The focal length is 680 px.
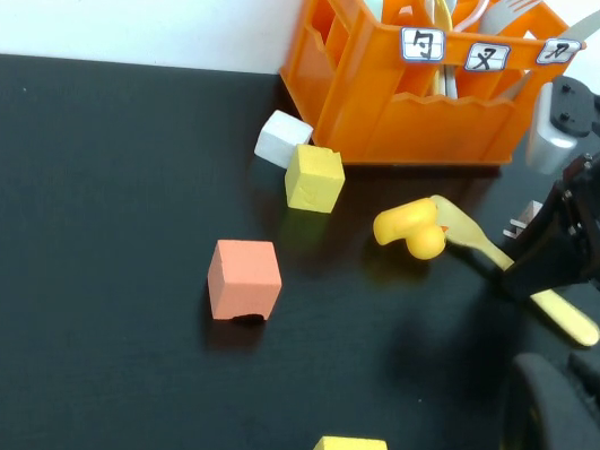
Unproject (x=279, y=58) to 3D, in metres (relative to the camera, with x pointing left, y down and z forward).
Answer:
(0.019, -0.158, 0.651)

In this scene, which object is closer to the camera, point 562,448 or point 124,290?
point 562,448

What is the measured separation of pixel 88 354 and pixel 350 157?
0.945 feet

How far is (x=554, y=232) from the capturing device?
18.40 inches

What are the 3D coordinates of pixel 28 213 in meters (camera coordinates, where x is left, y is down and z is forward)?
(0.177, -0.008, 0.448)

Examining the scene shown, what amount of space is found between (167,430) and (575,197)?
0.998 feet

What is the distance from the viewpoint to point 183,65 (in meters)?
0.622

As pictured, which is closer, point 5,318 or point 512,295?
point 5,318

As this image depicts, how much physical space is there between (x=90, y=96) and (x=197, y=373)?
269 mm

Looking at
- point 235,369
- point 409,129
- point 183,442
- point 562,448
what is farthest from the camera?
point 409,129

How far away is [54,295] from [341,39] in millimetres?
294

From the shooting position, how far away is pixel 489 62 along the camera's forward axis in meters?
0.548

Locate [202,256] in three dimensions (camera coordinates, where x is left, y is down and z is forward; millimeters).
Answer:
(67, 21, 466)

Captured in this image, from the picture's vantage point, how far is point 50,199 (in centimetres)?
46.2

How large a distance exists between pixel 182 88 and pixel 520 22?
0.303 meters

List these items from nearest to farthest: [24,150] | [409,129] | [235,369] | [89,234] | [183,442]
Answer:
1. [183,442]
2. [235,369]
3. [89,234]
4. [24,150]
5. [409,129]

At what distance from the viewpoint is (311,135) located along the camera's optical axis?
564 millimetres

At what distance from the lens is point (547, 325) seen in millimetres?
520

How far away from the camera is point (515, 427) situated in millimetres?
108

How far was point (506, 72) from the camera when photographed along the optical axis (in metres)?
0.586

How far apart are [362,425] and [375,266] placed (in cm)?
13.8

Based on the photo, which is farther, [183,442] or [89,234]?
[89,234]

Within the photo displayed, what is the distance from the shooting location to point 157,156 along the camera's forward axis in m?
0.526
